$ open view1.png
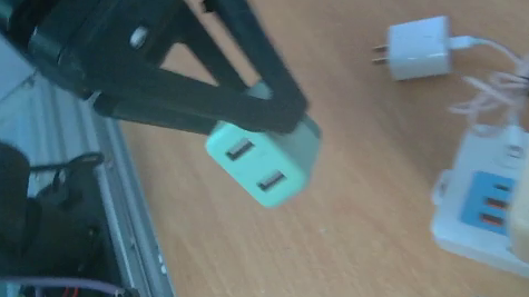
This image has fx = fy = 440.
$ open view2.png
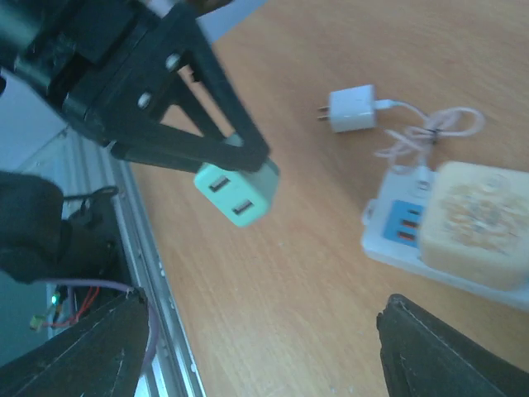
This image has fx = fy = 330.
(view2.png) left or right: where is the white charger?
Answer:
right
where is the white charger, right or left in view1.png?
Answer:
right
